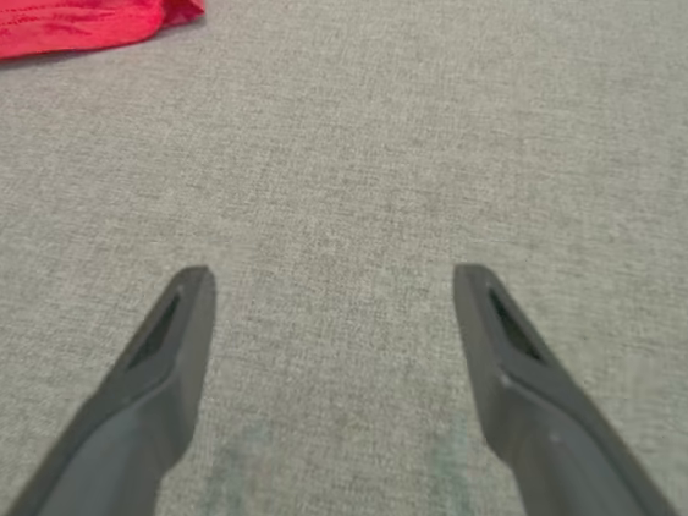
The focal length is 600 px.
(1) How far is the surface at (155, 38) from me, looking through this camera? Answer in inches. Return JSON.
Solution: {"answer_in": 9.4}
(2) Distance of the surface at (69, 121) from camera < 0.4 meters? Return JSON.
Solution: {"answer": true}
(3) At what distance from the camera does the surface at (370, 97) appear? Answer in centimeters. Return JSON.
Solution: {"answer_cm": 20.9}
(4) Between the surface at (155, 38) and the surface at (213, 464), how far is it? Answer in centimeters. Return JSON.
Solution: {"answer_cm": 17.6}
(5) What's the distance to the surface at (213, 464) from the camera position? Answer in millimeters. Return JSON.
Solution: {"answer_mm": 136}
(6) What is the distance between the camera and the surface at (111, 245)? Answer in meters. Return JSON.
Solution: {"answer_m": 0.172}
